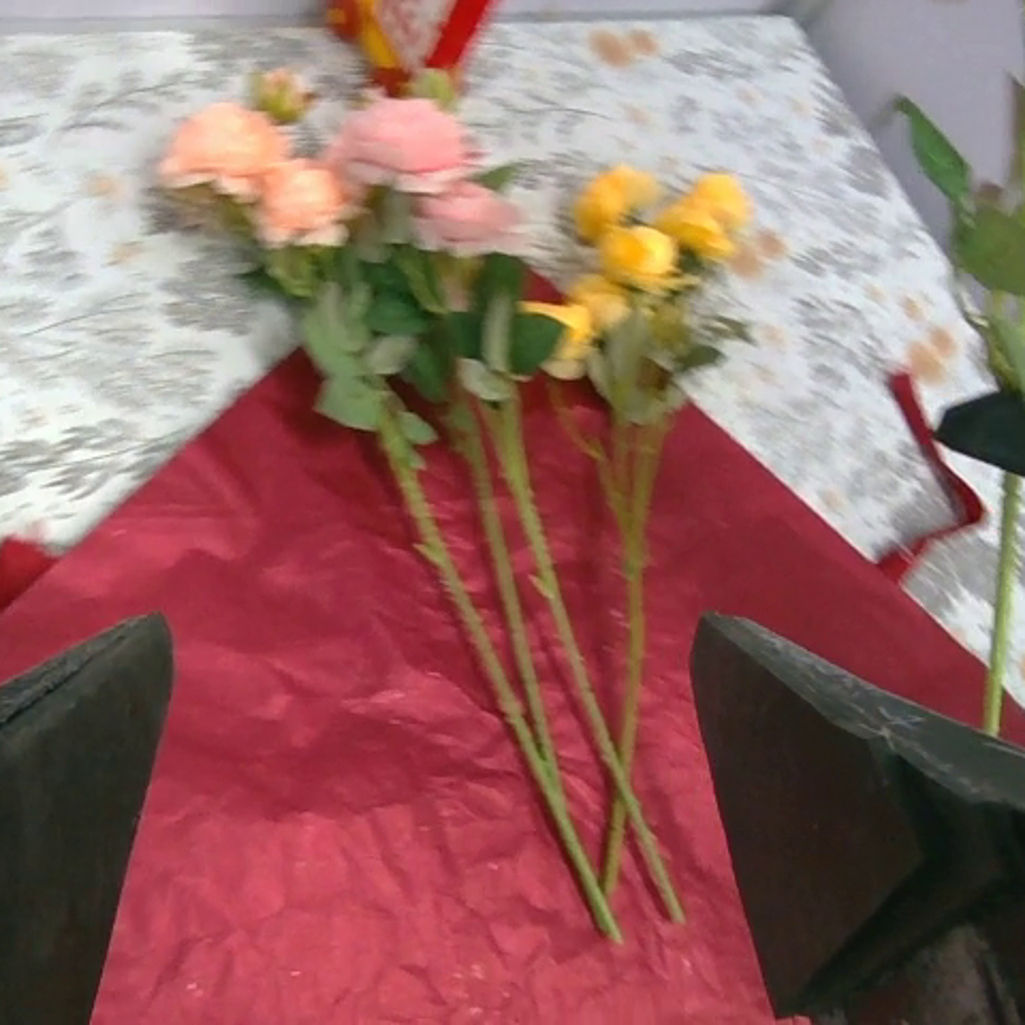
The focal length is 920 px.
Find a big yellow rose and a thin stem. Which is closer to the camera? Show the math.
Big yellow rose: pixel (639, 255), depth ~ 55.6 cm
Thin stem: pixel (432, 545), depth ~ 48.0 cm
Comparison: 48.0 < 55.6
Closer to the camera: thin stem
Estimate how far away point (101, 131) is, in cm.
51.5
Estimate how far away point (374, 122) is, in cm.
46.1
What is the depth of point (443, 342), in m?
0.494
